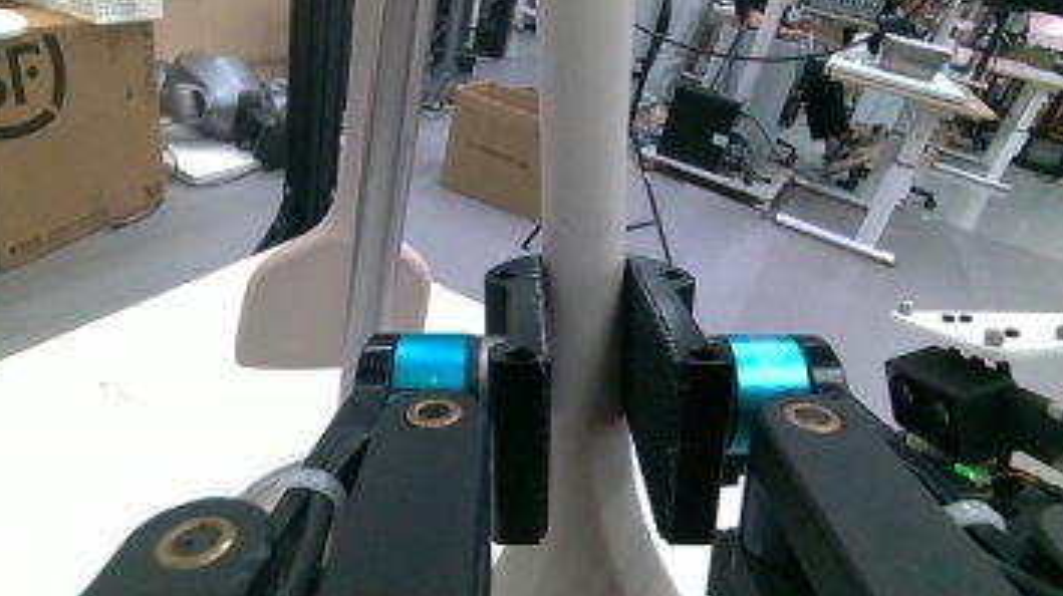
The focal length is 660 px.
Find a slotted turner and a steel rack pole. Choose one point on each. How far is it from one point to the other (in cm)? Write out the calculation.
Slotted turner: pixel (582, 152), depth ≈ 9.0 cm
Steel rack pole: pixel (395, 136), depth ≈ 22.6 cm
Gap in the image plane ≈ 6.1 cm
Depth gap = 22.6 − 9.0 = 13.6 cm
Straight-line distance = √(gap in the image plane² + depth gap²) = √(6.1² + 13.6²) = 14.9 cm
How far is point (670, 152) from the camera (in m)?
3.035
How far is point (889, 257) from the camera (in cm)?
271.0
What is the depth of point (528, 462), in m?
0.079
